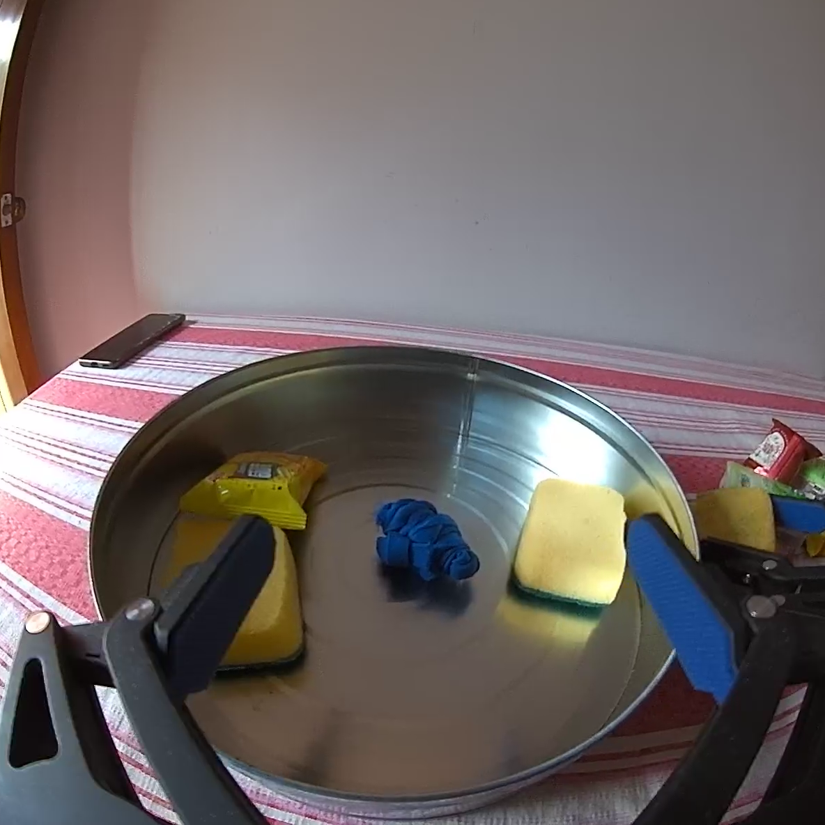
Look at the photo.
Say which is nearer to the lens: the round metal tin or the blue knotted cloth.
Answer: The blue knotted cloth.
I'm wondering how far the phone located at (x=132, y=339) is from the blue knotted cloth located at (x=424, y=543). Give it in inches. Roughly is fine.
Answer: About 18 in.
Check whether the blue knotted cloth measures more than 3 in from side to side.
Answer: No.
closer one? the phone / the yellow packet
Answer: The yellow packet.
